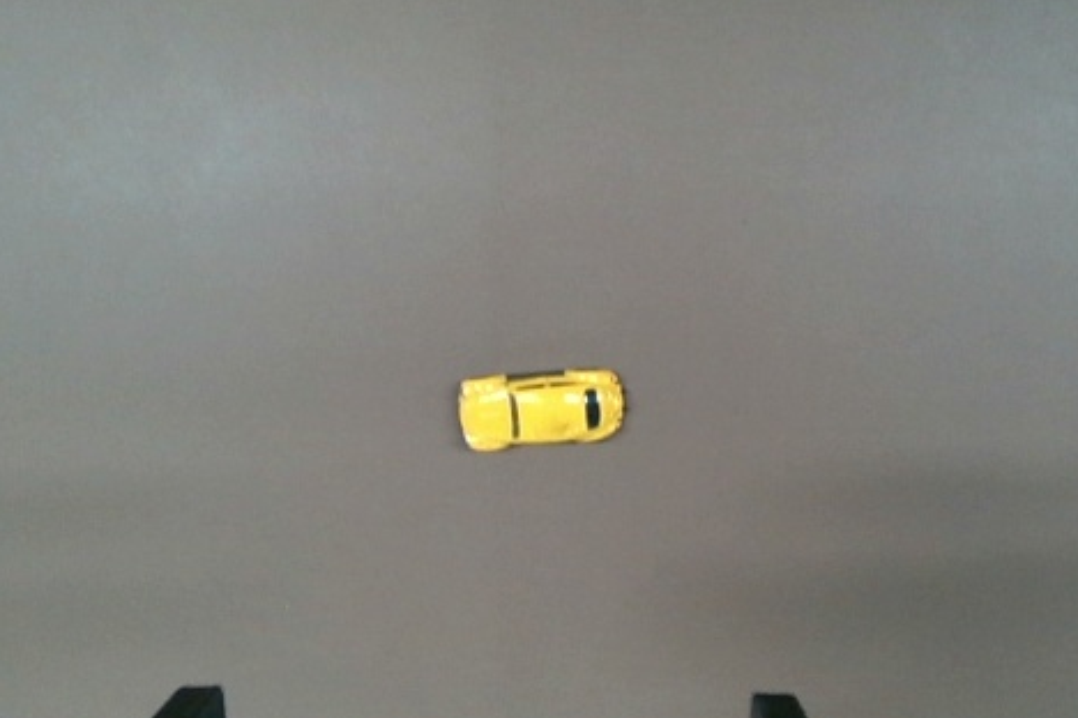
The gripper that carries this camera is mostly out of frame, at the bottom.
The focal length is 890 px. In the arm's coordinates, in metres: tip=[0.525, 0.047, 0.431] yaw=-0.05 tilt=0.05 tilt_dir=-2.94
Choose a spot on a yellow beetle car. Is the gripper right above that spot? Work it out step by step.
Yellow beetle car: pixel (560, 406)
Spot straight below the gripper: (561, 400)
Gap right in the image: about 0.000 m
Gap up in the image: about -0.004 m
Image right, in the arm's axes = (cos(yaw), sin(yaw)) = (cos(-0.05), sin(-0.05)) = (0.999, -0.050)
Image up, in the arm's axes = (-sin(yaw), cos(yaw)) = (0.050, 0.999)
Move = gap right * image right + gap up * image up = 0.000 * (0.999, -0.050) + (-0.004) * (0.050, 0.999) = (0.000, -0.004) m
New position = tip + move = (0.525, 0.047) + (0.000, -0.004) = (0.525, 0.043) m
Distance to move = sqrt(0.000^2 + (-0.004)^2) = 0.004 m
Lined up (within 0.02 m)? 0.004 < 0.02, so yes
